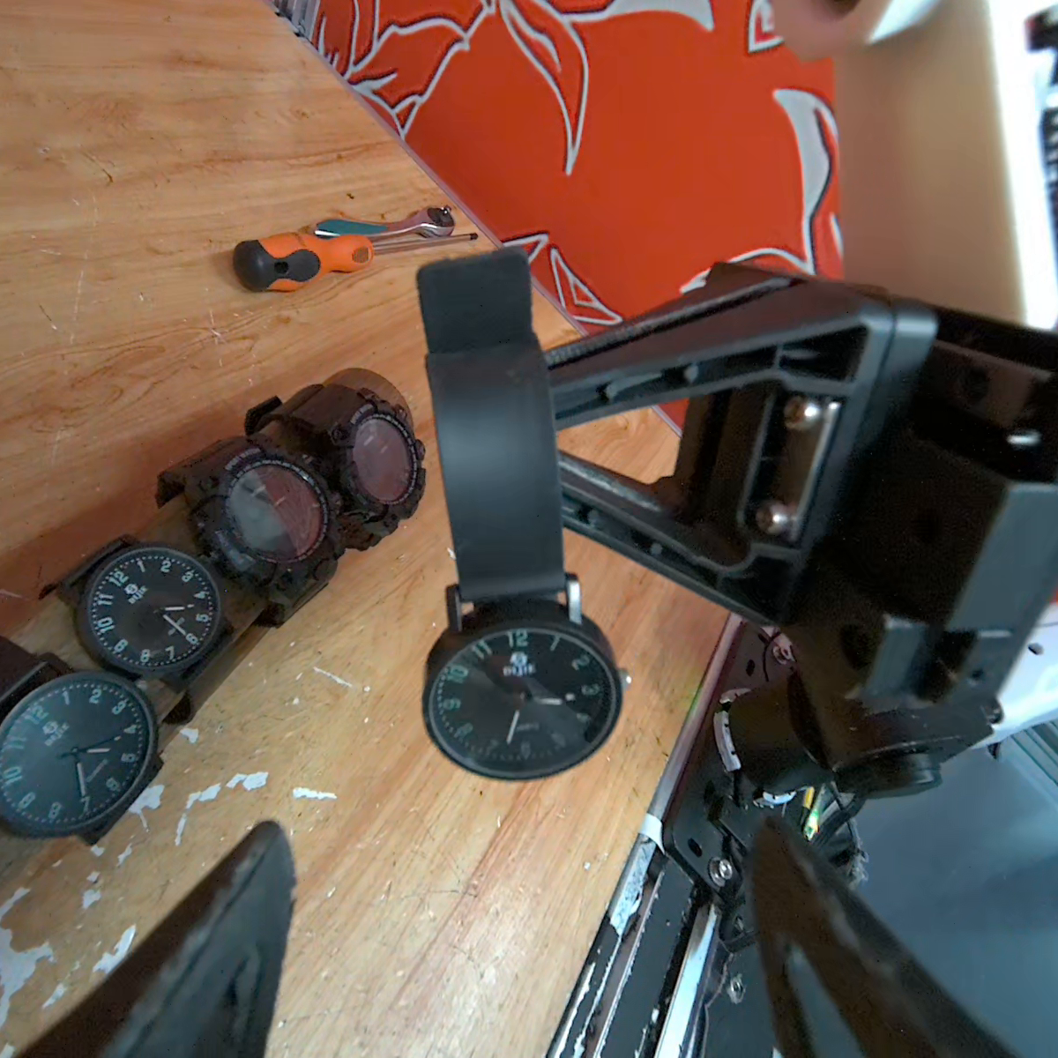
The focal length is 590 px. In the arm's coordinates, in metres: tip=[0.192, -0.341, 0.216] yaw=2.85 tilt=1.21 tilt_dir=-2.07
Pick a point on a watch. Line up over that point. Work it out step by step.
Watch: at (520, 700)
Where the gripper would land: (270, 952)
Gap right in the picture ≈ 0.004 m
Gap up in the picture ≈ 0.025 m
Picture right, in the arm's axes = (cos(yaw), sin(yaw)) = (cos(2.85), sin(2.85)) = (-0.958, 0.287)
Picture up, in the arm's axes = (-sin(yaw), cos(yaw)) = (-0.287, -0.958)
Move = gap right × picture right + gap up × picture up = 0.004 × (-0.958, 0.287) + 0.025 × (-0.287, -0.958) = (-0.011, -0.023) m
Target = tip + move = (0.192, -0.341) + (-0.011, -0.023) = (0.181, -0.364) m
Distance to move = √((-0.011)² + (-0.023)²) = 0.025 m
Lined up before moving (within 0.02 m)? 0.025 ≥ 0.02, so no
